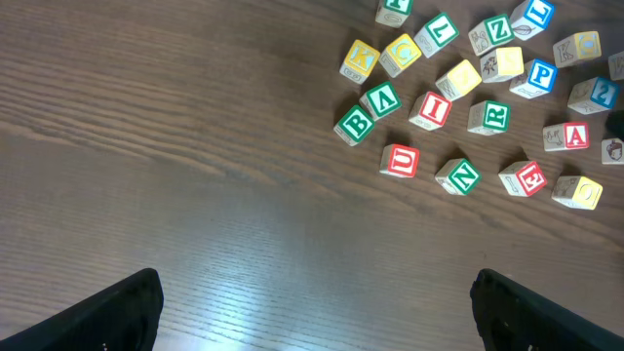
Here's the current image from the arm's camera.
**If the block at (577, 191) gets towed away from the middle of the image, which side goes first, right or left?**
right

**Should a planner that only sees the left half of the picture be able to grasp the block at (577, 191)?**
no

